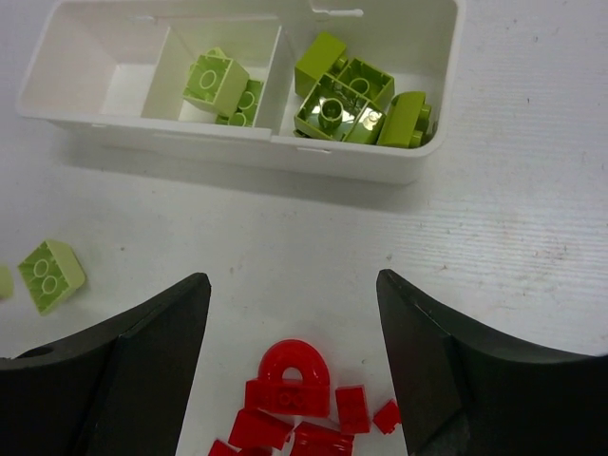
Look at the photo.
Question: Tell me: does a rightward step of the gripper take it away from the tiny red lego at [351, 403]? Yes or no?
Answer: no

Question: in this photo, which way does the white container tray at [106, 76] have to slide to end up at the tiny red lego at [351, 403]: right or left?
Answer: right

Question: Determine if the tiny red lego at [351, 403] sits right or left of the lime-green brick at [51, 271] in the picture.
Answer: right

